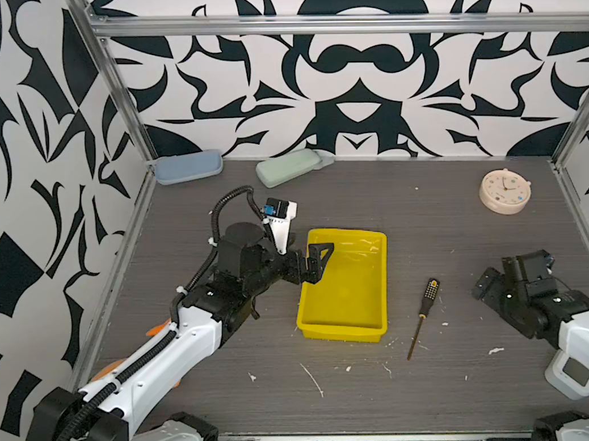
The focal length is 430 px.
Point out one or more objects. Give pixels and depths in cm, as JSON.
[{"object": "pink round clock", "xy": [506, 191], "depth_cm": 112.9}]
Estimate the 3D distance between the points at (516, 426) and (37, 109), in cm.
108.1
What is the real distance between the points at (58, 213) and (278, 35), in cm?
60.7
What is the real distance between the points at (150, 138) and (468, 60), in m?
0.882
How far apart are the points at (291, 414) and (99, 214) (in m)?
0.641
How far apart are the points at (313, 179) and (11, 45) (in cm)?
70.0
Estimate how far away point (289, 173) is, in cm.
118.6
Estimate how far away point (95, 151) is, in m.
1.007
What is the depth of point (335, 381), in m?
0.850
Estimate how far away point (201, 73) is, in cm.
106.7
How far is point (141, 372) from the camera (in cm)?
47.7
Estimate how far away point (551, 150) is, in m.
1.271
